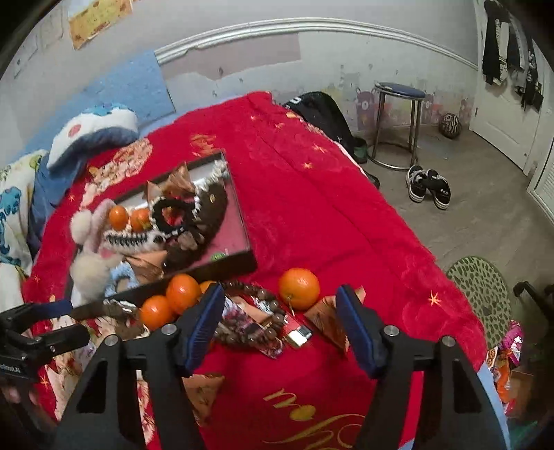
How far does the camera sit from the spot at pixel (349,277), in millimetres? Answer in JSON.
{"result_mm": 203}
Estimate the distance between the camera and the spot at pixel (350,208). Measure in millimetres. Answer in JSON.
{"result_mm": 263}
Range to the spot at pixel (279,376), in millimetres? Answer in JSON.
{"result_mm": 153}
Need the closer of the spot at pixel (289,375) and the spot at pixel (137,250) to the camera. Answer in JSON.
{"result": "spot at pixel (289,375)"}
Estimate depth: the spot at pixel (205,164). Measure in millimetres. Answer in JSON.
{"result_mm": 334}
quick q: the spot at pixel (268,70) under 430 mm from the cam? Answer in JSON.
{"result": false}
